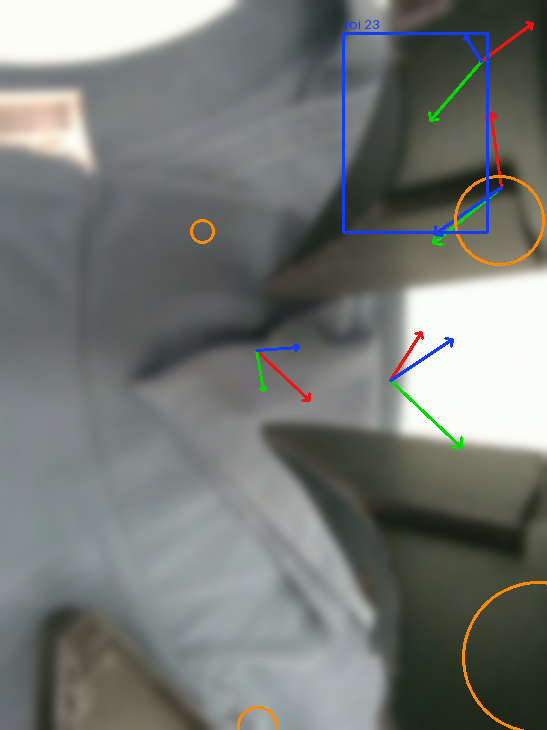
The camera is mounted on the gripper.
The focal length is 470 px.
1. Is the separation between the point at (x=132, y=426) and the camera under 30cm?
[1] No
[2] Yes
2
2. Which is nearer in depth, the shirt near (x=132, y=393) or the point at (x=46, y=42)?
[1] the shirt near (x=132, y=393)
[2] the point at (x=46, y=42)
2
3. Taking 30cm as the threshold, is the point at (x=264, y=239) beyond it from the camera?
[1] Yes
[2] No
2
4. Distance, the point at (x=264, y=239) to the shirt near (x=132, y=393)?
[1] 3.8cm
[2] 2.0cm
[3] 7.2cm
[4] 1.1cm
3
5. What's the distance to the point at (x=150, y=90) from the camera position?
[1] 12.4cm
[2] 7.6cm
1
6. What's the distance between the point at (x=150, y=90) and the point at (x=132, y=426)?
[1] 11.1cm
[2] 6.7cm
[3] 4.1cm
1
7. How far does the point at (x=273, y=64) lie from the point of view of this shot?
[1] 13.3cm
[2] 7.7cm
1
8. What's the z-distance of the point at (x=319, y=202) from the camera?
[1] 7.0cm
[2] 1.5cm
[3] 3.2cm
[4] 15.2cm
4
